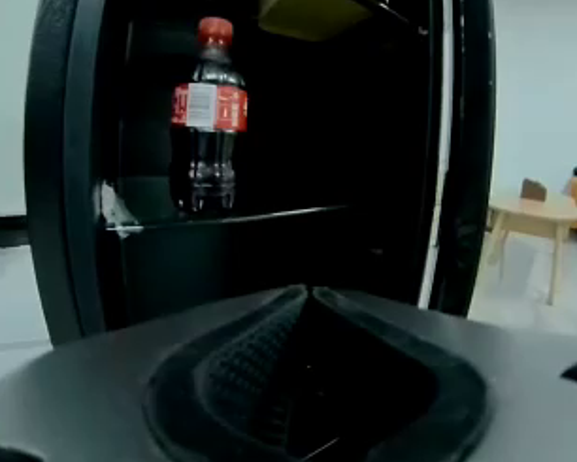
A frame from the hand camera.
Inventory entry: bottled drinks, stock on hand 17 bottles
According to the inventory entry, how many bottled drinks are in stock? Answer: The entry lists 17 bottles in stock.
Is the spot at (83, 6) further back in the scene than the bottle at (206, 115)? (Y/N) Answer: N.
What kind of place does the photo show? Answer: It shows the dark interior of an open black shelving unit in a bright, pale-coloured room.
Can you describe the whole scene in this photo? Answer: A bottle of dark liquid with a red cap and a red and white label stands on a shelf inside a black cabinet-like unit. A dark gripper reaches in from the bottom of the view. A light wooden table can be seen in the bright room to the right.
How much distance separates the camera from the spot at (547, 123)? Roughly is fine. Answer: Along the camera's viewing axis, the spot at (547, 123) is 219 centimetres out.
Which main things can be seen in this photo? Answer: Bottle, shelf, black cabinet-like unit, gripper, wooden table
